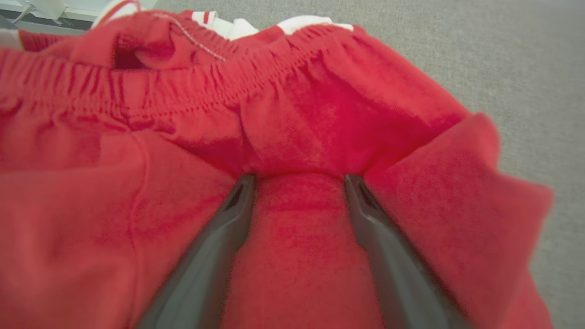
The scene depth at the spot at pixel column 515, row 66 is 119 mm.
Taking depth into account, the spot at pixel column 414, row 47 and the spot at pixel column 428, row 45 are 9 mm apart.
Looking through the camera, the spot at pixel column 414, row 47 is about 123 mm away.
The camera sees the spot at pixel column 433, row 51 at a depth of 122 mm.
The estimated depth of the spot at pixel column 369, row 13 from the camera is 133 mm.
